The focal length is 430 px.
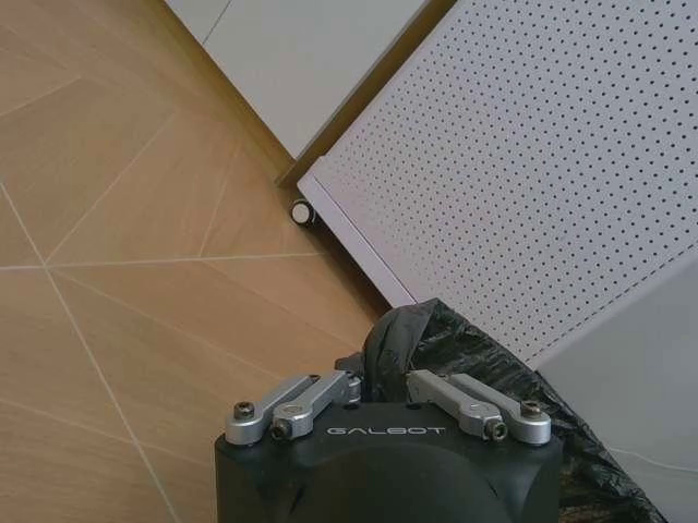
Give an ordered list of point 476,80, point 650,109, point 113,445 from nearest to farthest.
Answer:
point 113,445 → point 650,109 → point 476,80

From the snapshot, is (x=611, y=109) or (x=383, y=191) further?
(x=383, y=191)

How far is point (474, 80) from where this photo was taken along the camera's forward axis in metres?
0.732

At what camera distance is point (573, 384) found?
1120 millimetres

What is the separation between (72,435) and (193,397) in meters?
0.120

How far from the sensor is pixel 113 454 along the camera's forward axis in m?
0.358

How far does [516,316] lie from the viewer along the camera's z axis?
722 millimetres

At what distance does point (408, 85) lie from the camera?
788 mm

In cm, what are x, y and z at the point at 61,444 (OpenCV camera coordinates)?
(-22.8, 14.0, 33.7)

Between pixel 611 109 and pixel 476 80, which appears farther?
pixel 476 80

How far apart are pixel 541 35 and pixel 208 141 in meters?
0.648

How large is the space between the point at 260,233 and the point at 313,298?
6.06 inches

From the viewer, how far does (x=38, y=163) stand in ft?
1.728

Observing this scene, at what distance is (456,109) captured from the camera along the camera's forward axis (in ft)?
2.460

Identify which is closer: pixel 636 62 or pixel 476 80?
pixel 636 62

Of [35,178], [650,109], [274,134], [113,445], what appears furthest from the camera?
[274,134]

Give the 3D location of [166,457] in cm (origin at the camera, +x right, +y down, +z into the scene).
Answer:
(-16.7, 17.2, 38.7)

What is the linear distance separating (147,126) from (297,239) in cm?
34.0

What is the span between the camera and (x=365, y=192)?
839 millimetres

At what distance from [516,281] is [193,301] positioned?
0.508 m

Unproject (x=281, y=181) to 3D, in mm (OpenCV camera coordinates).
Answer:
(-155, -196, 977)

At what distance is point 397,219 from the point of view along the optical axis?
0.813m

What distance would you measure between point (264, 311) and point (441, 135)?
0.436 meters
